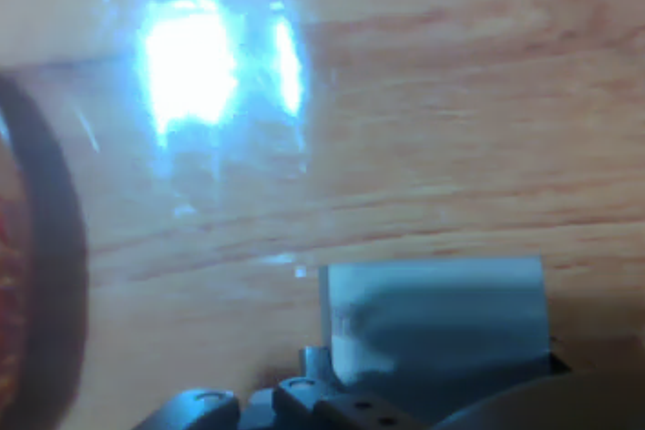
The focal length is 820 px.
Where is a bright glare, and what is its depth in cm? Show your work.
Location: (190, 61)
Endpoints: (173, 1), (202, 122)
Size in the image = sqrt((202 - 173)^2 + (122 - 1)^2) = 124 px
Real size: about 4.3 cm
Distance = focal length * real size / size in the image = 820 * 4.3 / 124 = 28.4 cm
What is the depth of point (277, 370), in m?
0.282
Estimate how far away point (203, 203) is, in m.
0.284
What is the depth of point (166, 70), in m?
0.285
